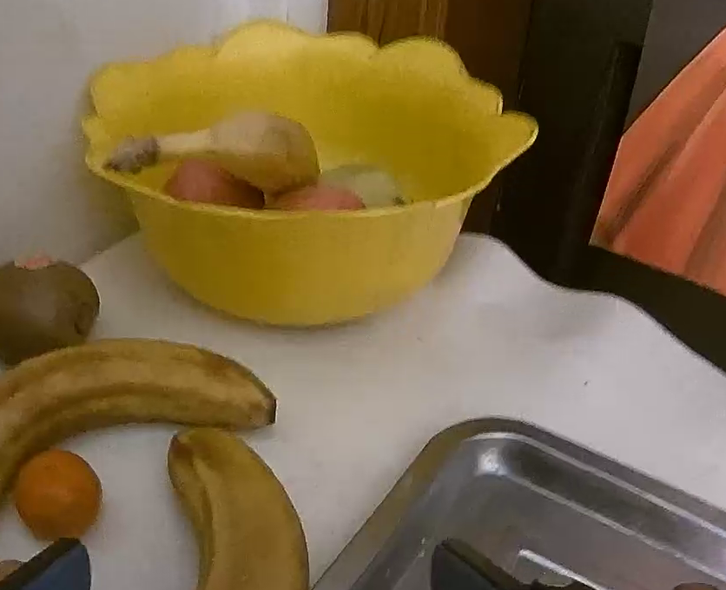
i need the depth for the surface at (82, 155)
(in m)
0.341 meters
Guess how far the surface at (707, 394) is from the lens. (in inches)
13.0 inches
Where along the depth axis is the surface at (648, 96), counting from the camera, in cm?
54.3 centimeters
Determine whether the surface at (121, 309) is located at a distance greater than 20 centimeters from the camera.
Yes
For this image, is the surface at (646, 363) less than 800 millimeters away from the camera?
Yes
